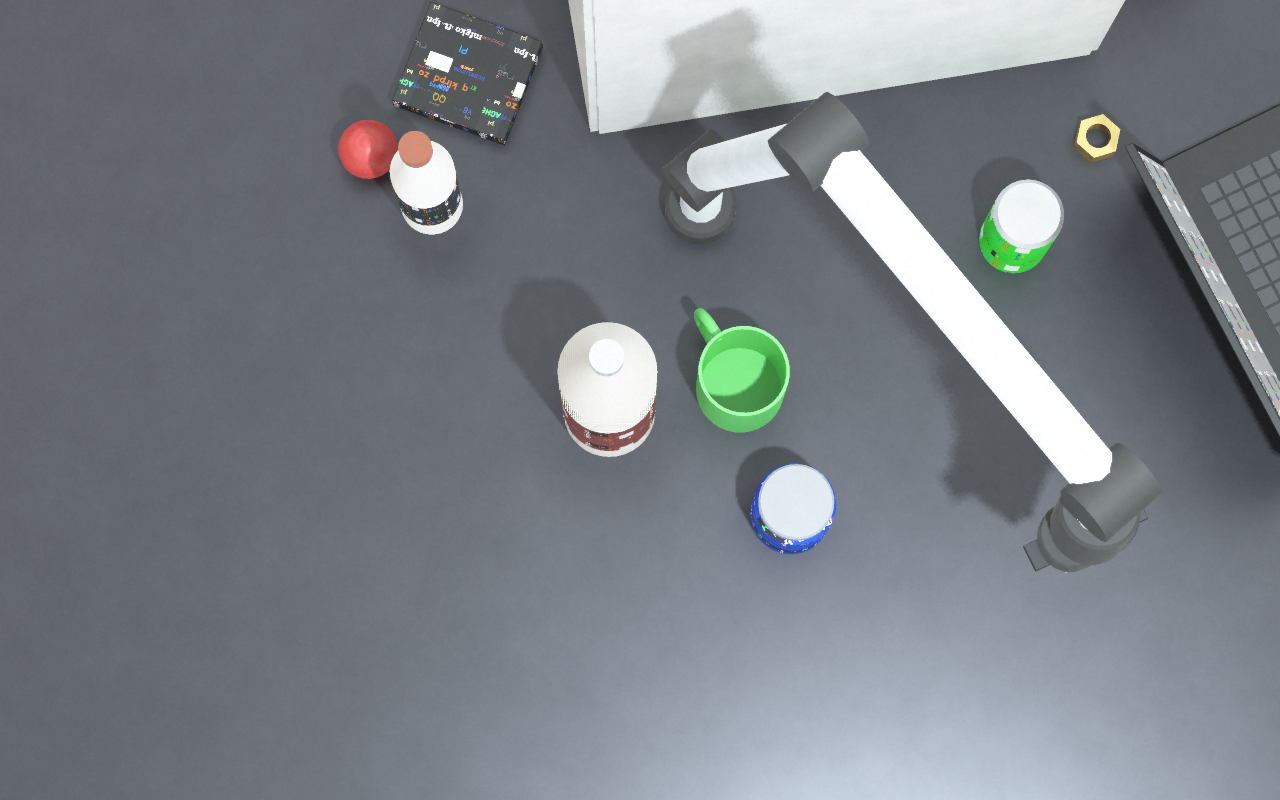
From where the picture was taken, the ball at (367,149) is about 9.4 ft away.
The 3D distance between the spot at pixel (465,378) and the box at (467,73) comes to 1.0 ft.
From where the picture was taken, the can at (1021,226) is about 9.1 ft away.
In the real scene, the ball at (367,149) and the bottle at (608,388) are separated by 1.4 ft, point to point.
